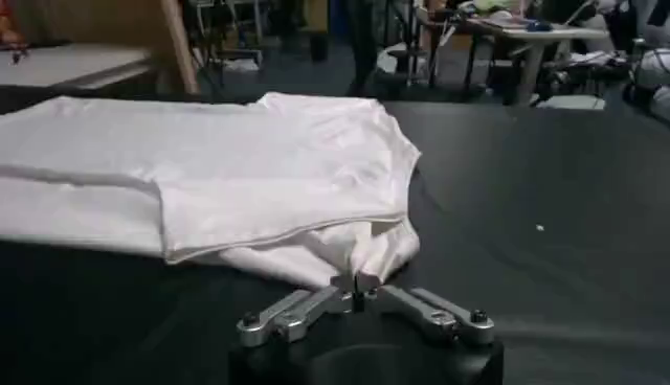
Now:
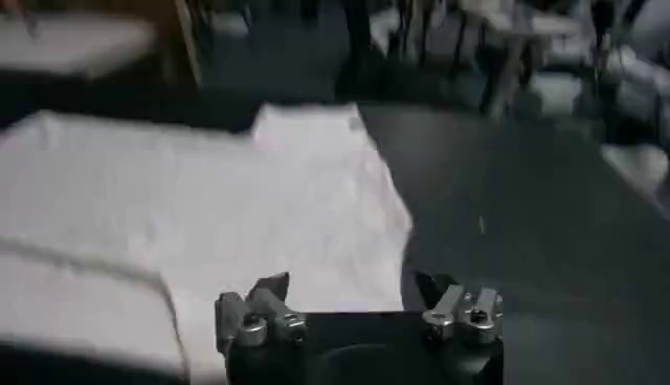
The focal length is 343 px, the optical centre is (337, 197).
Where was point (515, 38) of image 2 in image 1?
[533, 45]
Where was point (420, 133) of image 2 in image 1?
[436, 122]
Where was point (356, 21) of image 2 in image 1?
[361, 39]
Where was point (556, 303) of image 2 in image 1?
out of view
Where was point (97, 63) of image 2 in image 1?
[80, 77]
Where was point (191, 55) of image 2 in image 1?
[185, 73]
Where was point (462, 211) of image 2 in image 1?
[505, 207]
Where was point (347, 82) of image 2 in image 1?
hidden
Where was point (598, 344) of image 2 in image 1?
out of view
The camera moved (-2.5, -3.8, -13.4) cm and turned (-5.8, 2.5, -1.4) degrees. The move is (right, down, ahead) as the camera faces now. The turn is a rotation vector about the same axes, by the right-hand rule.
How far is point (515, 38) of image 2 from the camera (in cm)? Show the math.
Same point in image 1: (533, 45)
Lens distortion: small
Without the rotation = (533, 45) rotated by (5.8, -2.5, 1.4) degrees = (527, 11)
Disparity in y = 11 - 38 = -27 px
Pixels from centre = 11 - 197 = -186 px
Depth = (focal length * move down - pixels from centre * move ahead) / disparity = (343 * (-3.8) - (-186) * (-13.4)) / (-27) = (-1303.4 - 2492.4) / (-27) = -3795.8 / (-27) = 140.6 cm
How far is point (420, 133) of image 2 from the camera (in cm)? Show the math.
Same point in image 1: (436, 122)
Lens distortion: small
Without the rotation = (436, 122) rotated by (5.8, -2.5, 1.4) degrees = (425, 88)
Disparity in y = 88 - 133 = -45 px
Pixels from centre = 88 - 197 = -109 px
Depth = (focal length * move down - pixels from centre * move ahead) / disparity = (343 * (-3.8) - (-109) * (-13.4)) / (-45) = (-1303.4 - 1460.6) / (-45) = -2764 / (-45) = 61.4 cm
